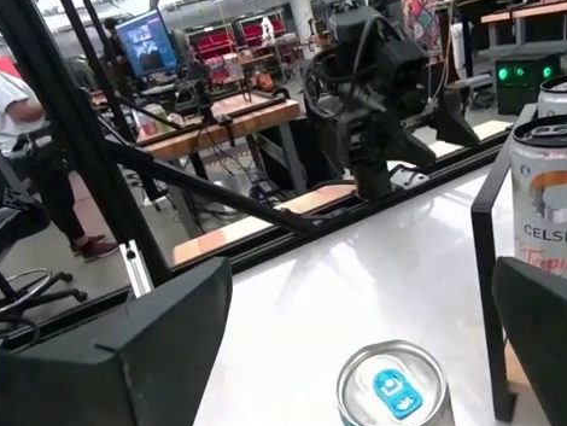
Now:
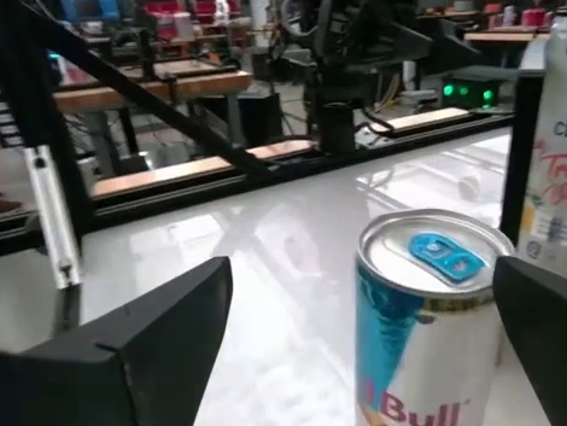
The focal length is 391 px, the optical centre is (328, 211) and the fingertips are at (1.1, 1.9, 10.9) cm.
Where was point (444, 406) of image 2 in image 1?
out of view
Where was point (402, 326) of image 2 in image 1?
out of view
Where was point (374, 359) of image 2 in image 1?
out of view
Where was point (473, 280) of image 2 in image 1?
[415, 414]
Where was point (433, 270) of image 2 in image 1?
[386, 409]
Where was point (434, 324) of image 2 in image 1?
out of view
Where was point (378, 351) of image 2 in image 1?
out of view
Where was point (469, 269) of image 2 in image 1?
[412, 405]
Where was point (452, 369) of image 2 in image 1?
out of view
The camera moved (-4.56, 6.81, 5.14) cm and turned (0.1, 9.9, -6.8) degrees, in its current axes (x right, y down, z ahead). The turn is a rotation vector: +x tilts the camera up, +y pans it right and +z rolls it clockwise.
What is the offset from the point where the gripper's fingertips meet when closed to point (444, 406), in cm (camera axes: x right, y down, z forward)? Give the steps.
Match in image 1: out of view, so can't triangulate
Estimated depth: about 12.5 cm
Right of the camera = (x - centre x) * depth / focal length = (444 - 328) * 12.5 / 391 = 3.7 cm
Down from the camera = (y - centre y) * depth / focal length = (406 - 211) * 12.5 / 391 = 6.2 cm
From the fingertips = (right, down, depth) - fingertips = (3.7, 6.2, 12.5) - (1.1, 1.9, 10.9) = (2.6, 4.3, 1.6) cm
Would closing now pinch that exact spot? no
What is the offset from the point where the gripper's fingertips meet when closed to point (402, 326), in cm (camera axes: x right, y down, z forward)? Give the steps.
Match in image 1: out of view, so can't triangulate
Estimated depth: about 11.3 cm
Right of the camera = (x - centre x) * depth / focal length = (402 - 328) * 11.3 / 391 = 2.1 cm
Down from the camera = (y - centre y) * depth / focal length = (326 - 211) * 11.3 / 391 = 3.3 cm
From the fingertips = (right, down, depth) - fingertips = (2.1, 3.3, 11.3) - (1.1, 1.9, 10.9) = (1.0, 1.4, 0.4) cm
Would closing now pinch that exact spot? maybe
